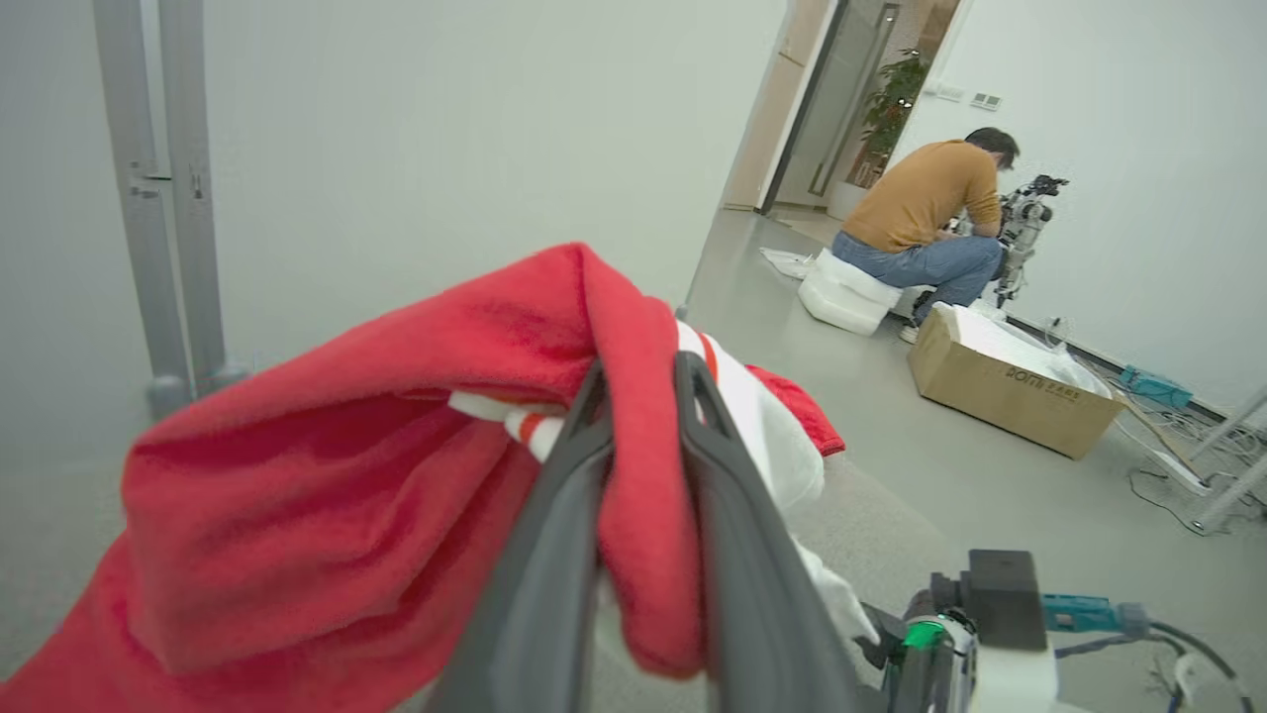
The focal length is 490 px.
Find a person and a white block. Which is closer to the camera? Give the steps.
Person: pixel (930, 213), depth ≈ 193.6 cm
White block: pixel (840, 297), depth ≈ 214.3 cm
Comparison: 193.6 < 214.3
Closer to the camera: person
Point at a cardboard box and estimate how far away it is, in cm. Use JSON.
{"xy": [1000, 401], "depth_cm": 166.3}
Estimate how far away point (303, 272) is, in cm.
63.7
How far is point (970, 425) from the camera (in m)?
1.700
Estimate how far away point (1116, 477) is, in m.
1.618
